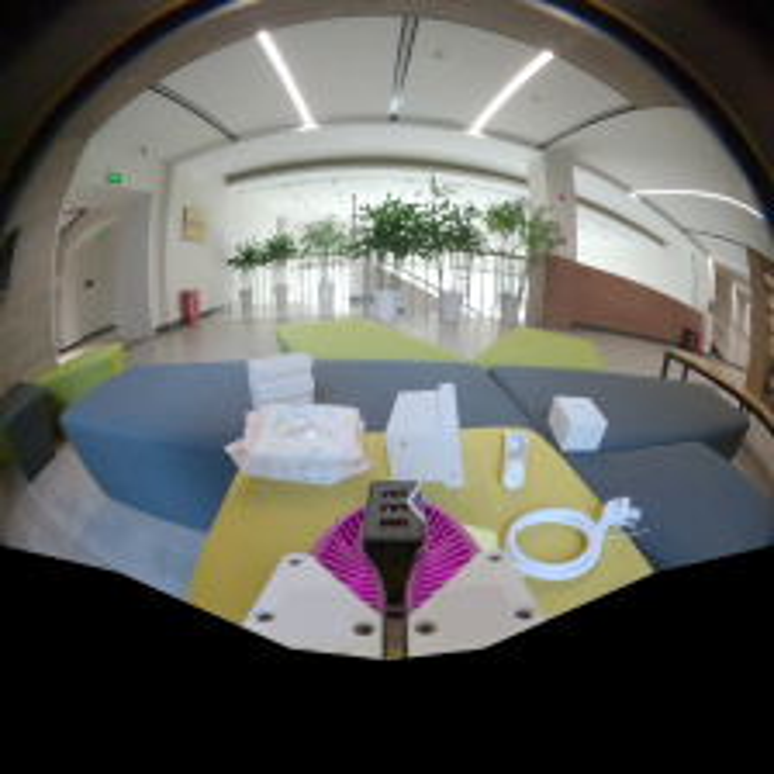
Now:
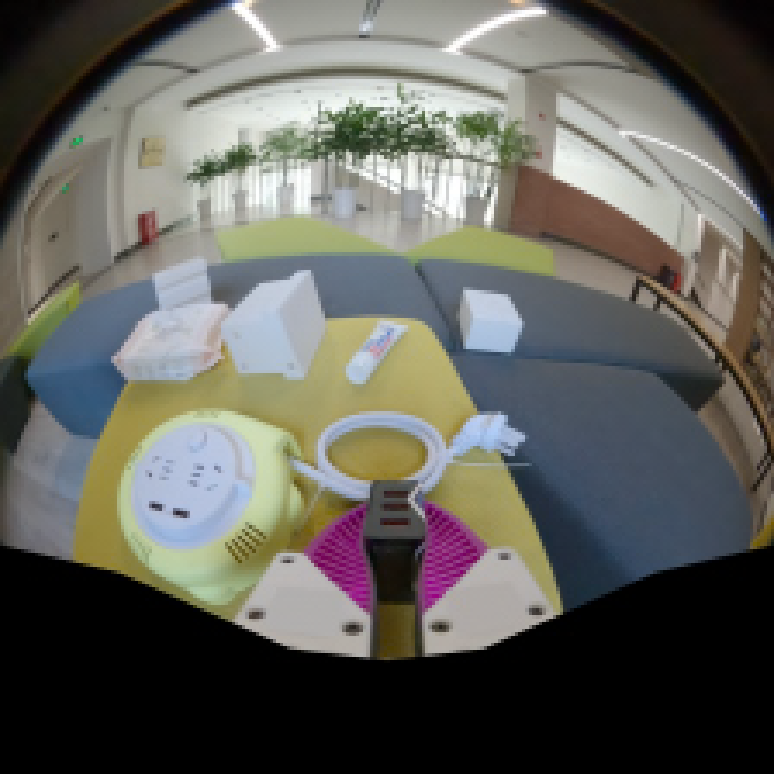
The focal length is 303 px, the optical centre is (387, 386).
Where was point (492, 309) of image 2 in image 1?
[582, 412]
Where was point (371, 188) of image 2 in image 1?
[411, 290]
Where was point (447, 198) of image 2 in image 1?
[482, 298]
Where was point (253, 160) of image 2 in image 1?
[294, 253]
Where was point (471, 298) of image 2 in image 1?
[564, 405]
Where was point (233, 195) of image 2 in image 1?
[274, 288]
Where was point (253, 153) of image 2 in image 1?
[294, 246]
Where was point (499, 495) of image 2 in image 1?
[631, 555]
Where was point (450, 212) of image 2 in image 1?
[485, 312]
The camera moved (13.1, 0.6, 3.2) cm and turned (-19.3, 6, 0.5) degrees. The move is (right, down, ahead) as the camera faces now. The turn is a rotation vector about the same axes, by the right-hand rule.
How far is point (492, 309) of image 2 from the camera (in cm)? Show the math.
Match in image 1: (582, 412)
Lens distortion: too large to triangulate
Estimated depth ≈ 43.8 cm
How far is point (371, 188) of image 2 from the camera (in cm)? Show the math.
Match in image 1: (411, 290)
Lens distortion: too large to triangulate
Estimated depth ≈ 394.0 cm
